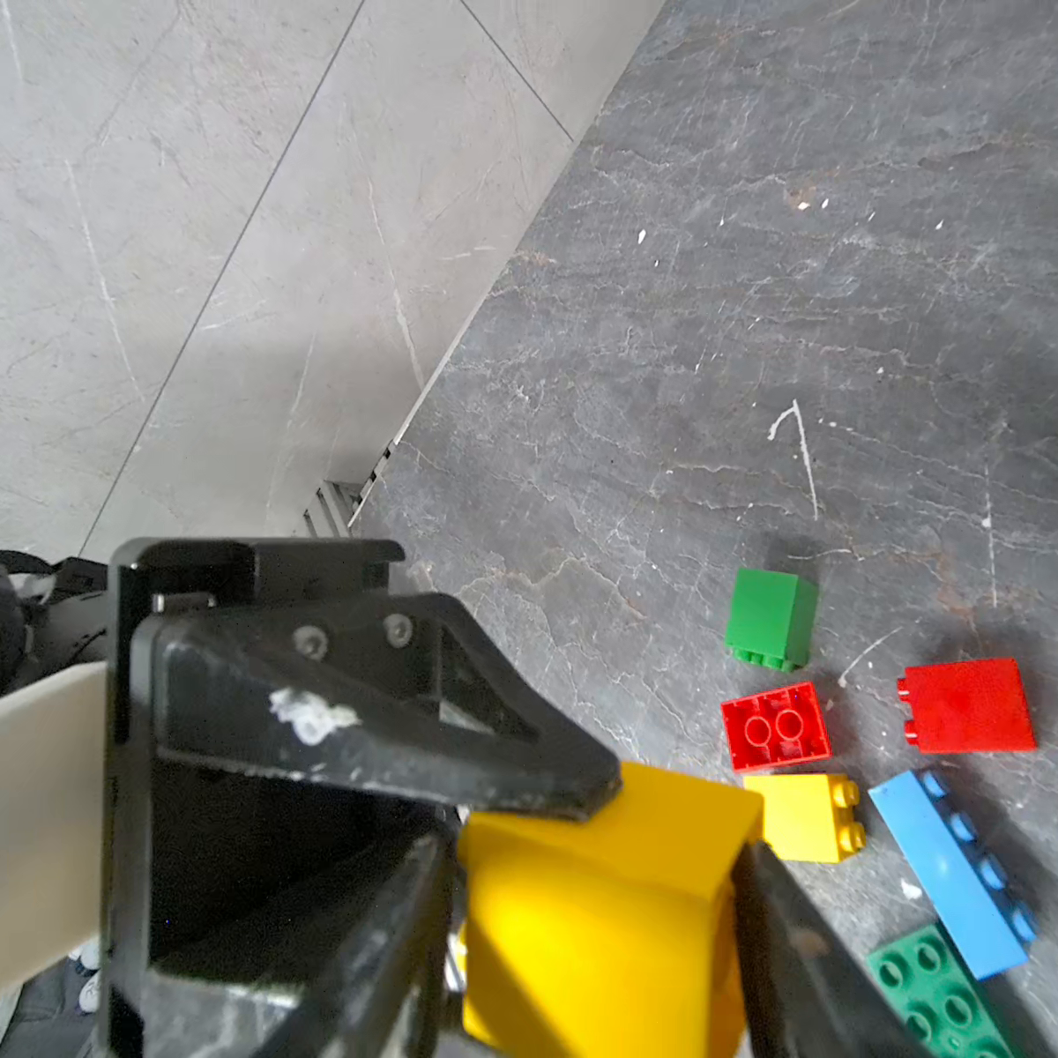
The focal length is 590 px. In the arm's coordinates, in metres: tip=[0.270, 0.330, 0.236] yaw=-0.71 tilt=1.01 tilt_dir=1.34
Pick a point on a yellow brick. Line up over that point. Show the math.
Yellow brick: at (608, 935)
Spot straight below the gripper: (879, 825)
Offset right in the picture ≈ 0.008 m (as if seen from straight overhead; perspective puts the point's pixel left of the landing spot)
Offset up in the picture ≈ -0.006 m
Picture right, in the arm's axes = (cos(yaw), sin(yaw)) = (cos(-0.71), sin(-0.71)) = (0.758, -0.652)
Picture up, in the arm's axes = (-sin(yaw), cos(yaw)) = (0.652, 0.758)
Move = offset right × picture right + offset up × picture up = 0.008 × (0.758, -0.652) + (-0.006) × (0.652, 0.758) = (0.002, -0.010) m
New position = tip + move = (0.270, 0.330) + (0.002, -0.010) = (0.272, 0.320) m
Length of the move = √(0.002² + (-0.010)²) = 0.010 m
Lined up before the move (within 0.02 m)? 0.010 < 0.02, so yes
